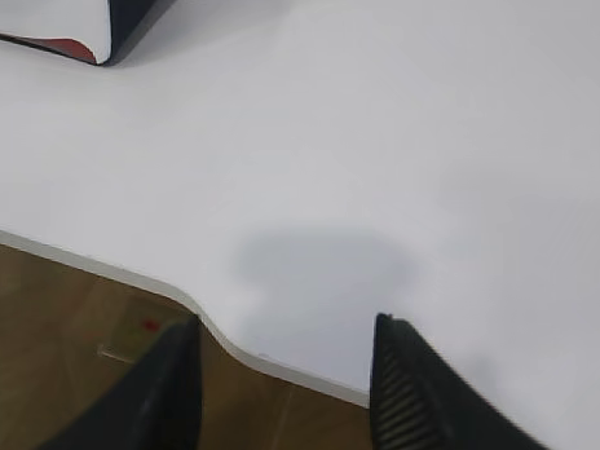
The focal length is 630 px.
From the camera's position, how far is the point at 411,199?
0.397 m

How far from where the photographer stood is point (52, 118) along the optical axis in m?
0.408

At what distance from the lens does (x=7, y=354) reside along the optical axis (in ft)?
3.757

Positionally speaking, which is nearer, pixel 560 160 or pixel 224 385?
pixel 560 160

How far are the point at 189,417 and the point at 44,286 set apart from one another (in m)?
1.236

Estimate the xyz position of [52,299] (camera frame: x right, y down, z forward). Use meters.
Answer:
(-0.479, 0.144, 1.227)

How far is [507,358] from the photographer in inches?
13.31

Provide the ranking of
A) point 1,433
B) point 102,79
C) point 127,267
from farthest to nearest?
point 1,433 > point 102,79 > point 127,267

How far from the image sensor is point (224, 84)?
0.442 meters

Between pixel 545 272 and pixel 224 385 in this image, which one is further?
pixel 224 385

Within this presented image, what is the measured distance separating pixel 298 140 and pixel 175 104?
87mm

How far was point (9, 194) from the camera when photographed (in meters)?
0.370

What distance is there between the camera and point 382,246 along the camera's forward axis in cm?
37.4

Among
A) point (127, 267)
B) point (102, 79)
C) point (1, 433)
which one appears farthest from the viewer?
point (1, 433)

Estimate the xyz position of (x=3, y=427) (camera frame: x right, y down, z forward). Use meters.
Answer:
(-0.497, 0.339, 1.063)

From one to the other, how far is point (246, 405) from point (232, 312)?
2.740 feet

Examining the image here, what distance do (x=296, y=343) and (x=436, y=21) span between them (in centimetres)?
30.7

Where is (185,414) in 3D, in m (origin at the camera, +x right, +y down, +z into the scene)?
(-0.019, 0.031, 0.103)

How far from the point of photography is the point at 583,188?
41.8cm

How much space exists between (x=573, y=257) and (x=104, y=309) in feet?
3.328

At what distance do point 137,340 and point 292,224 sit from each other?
895mm

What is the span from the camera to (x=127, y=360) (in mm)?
1160
